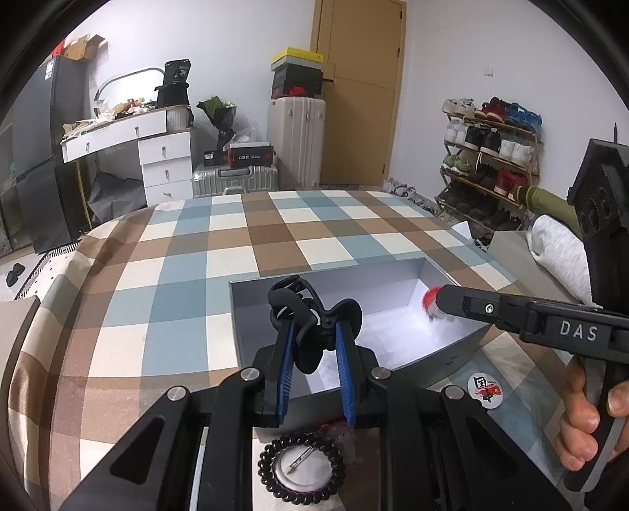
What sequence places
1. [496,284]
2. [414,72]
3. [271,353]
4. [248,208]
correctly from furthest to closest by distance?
1. [414,72]
2. [248,208]
3. [496,284]
4. [271,353]

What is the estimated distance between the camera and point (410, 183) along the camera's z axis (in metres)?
2.022

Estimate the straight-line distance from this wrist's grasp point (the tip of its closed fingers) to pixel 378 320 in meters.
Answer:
0.121

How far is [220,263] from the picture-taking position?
29.4 cm

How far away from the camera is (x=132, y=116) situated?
0.889 meters

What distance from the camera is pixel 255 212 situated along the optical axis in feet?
1.438

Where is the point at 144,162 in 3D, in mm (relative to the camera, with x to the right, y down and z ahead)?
(-1030, -644, 1091)

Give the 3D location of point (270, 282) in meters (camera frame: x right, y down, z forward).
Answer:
(-0.032, 0.010, 0.177)

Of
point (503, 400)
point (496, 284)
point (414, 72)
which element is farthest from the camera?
point (414, 72)

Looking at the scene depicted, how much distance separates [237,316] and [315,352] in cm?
7.9

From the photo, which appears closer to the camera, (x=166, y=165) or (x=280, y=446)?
(x=280, y=446)

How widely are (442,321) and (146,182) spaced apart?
1.640m

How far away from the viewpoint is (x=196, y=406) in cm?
6.6

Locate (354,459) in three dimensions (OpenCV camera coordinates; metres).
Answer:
(0.027, 0.127, 0.123)

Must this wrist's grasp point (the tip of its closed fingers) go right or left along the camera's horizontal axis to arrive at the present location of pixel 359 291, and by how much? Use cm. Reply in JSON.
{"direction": "right", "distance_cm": 4.1}

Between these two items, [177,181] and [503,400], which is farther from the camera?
[177,181]

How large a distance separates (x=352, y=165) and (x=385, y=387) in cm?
228.4

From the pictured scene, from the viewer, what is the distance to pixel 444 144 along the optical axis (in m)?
1.311

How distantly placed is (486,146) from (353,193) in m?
1.060

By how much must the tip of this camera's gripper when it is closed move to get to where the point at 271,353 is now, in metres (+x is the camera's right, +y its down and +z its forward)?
(-0.017, 0.001, -0.035)

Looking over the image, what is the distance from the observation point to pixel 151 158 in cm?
109.9

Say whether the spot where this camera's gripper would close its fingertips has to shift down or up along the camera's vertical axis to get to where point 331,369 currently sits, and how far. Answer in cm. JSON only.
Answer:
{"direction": "down", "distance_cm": 4.7}

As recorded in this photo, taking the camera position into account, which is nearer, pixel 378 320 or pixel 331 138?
pixel 378 320

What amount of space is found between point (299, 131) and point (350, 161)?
881mm

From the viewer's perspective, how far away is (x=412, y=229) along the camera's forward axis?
43.7 cm

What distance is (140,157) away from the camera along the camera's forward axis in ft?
3.488
